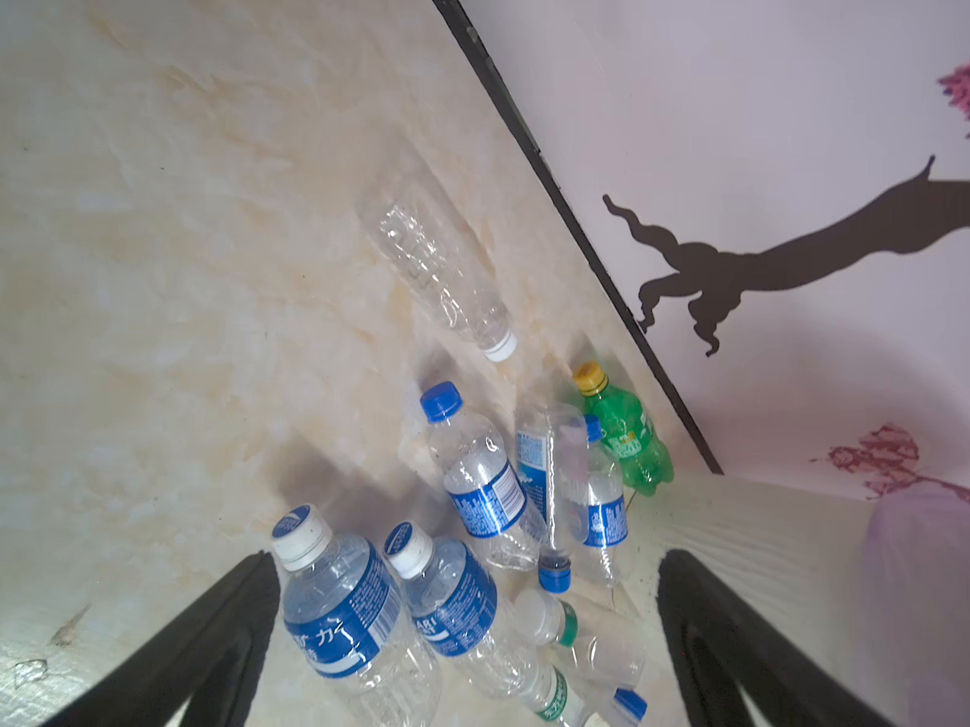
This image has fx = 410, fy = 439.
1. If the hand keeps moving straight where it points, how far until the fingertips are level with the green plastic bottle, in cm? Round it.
Approx. 27 cm
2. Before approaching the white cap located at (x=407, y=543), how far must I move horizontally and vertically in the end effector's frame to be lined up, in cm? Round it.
Left by 4 cm and down by 15 cm
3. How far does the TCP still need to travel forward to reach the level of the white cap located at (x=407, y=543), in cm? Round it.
Approx. 13 cm
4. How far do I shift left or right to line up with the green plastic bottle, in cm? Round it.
Right by 18 cm
